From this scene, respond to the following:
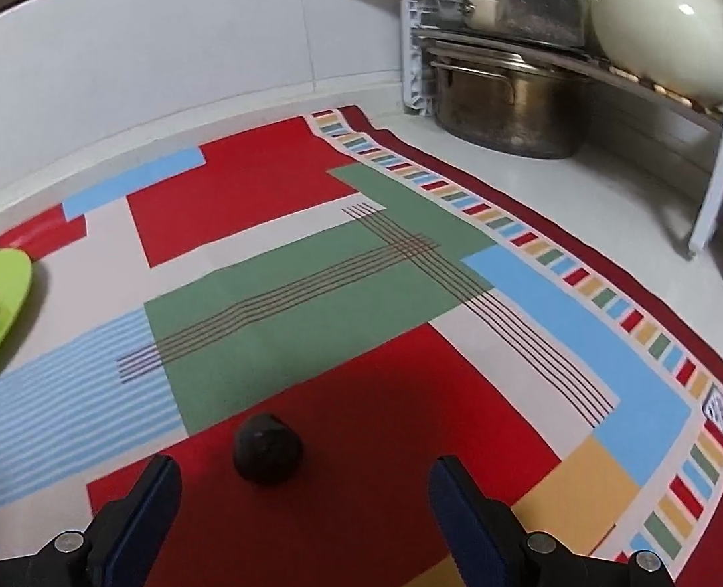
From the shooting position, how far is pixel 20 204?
0.304 metres

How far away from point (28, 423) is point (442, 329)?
0.231 meters

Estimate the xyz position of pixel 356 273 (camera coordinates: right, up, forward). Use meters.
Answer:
(-0.003, 0.012, 0.247)

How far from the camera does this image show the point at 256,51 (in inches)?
15.30

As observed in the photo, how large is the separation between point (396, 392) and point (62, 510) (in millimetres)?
163

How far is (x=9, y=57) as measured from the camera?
0.231m

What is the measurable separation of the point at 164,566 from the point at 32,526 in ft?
0.239

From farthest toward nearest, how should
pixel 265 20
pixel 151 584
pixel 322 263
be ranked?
pixel 265 20 > pixel 322 263 > pixel 151 584

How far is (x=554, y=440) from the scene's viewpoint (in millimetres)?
159

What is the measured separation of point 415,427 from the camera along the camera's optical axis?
0.544ft

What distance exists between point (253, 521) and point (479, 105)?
0.431 m

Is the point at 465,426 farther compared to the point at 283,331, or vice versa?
the point at 283,331

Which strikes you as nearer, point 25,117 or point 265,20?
point 25,117

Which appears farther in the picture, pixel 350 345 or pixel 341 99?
pixel 341 99

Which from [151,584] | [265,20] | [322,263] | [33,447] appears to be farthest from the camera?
[265,20]

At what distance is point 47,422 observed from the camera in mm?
159

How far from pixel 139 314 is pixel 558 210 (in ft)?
1.086

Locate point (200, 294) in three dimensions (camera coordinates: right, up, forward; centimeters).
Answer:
(-9.7, 0.1, 23.4)

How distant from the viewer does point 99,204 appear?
340 mm

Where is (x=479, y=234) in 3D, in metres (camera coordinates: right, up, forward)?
(0.085, 0.043, 0.283)

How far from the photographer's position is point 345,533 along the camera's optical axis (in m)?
0.130

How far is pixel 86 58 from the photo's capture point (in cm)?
28.6

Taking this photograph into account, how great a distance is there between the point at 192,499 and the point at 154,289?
0.150m
